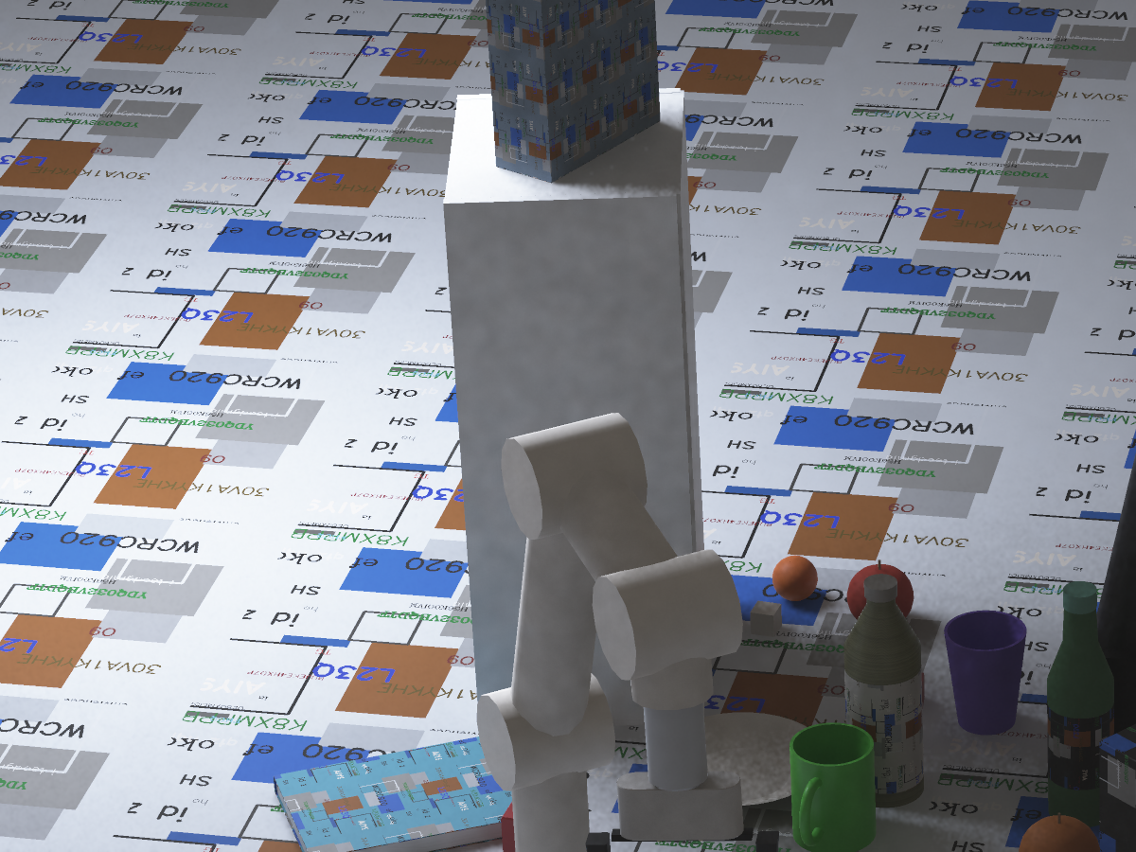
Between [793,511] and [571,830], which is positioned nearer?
[571,830]

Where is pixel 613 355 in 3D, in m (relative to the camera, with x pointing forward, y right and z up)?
(4.705, 0.042, 0.064)

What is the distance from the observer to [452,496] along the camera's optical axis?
530.8cm

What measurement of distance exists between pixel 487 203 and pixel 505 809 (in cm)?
55.8

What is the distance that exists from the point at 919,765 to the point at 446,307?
1.157 meters

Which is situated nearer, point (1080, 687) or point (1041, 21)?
point (1080, 687)

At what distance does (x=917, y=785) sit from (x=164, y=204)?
5.184 feet

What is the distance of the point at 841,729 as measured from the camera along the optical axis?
15.379 ft

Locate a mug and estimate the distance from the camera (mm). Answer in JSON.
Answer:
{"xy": [833, 788], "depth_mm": 4633}

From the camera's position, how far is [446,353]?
5599 mm

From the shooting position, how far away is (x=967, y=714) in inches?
190.25

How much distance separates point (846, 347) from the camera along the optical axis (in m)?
5.562

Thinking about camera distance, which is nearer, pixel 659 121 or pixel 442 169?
pixel 659 121

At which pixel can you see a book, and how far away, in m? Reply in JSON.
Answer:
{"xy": [396, 801], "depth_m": 4.751}

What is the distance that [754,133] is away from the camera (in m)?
6.066

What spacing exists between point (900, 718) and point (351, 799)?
0.511 metres

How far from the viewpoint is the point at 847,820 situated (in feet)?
15.258

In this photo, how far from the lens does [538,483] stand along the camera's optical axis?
13.933 ft

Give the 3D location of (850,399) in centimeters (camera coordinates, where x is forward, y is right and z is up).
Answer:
(545.4, 29.8, 2.7)
